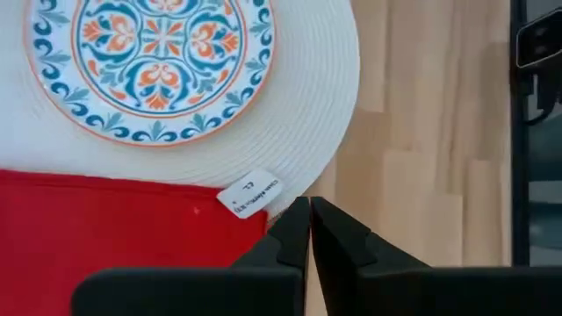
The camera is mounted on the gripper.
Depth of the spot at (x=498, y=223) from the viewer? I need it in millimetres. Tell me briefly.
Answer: 284 millimetres from the camera.
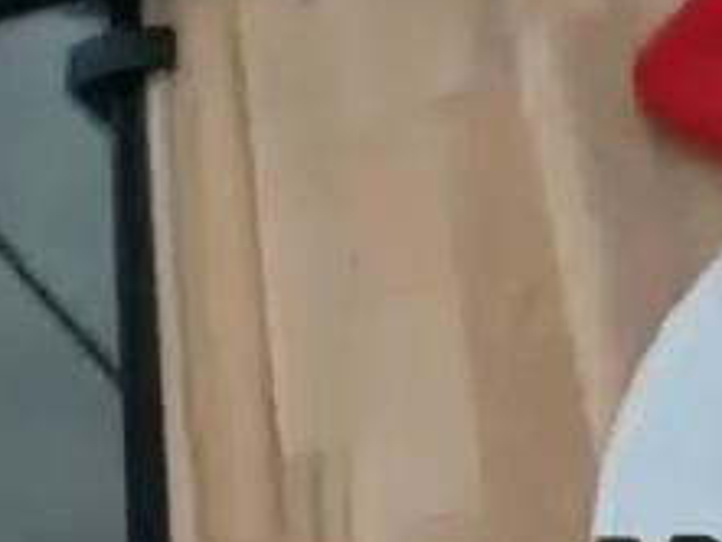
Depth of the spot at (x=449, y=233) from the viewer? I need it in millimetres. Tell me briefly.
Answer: 474 millimetres from the camera.
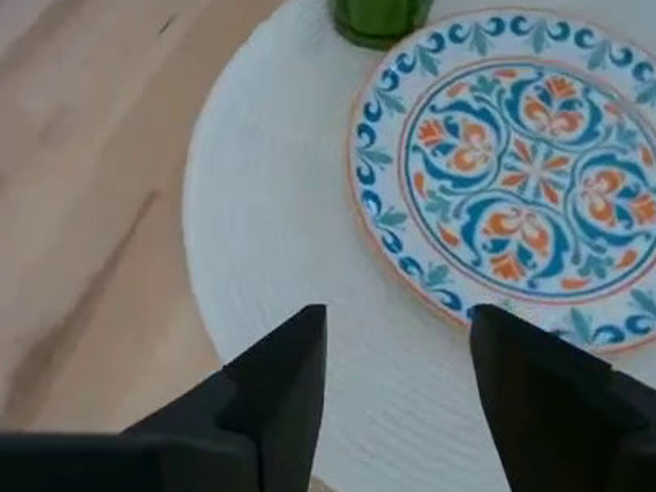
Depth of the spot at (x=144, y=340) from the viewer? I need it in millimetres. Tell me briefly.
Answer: 253 millimetres from the camera.
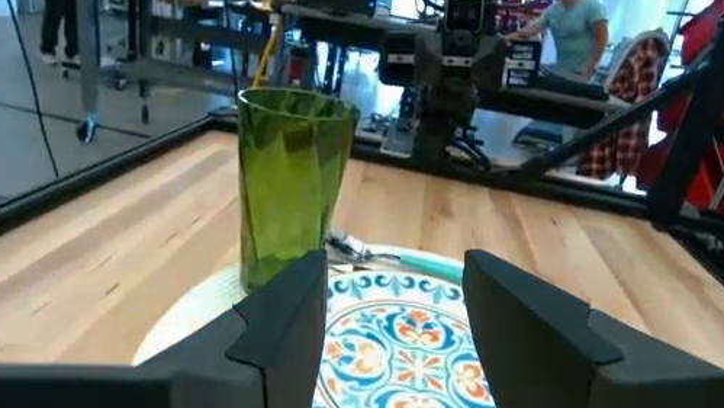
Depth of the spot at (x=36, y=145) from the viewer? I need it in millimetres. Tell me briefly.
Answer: 2626 millimetres from the camera.
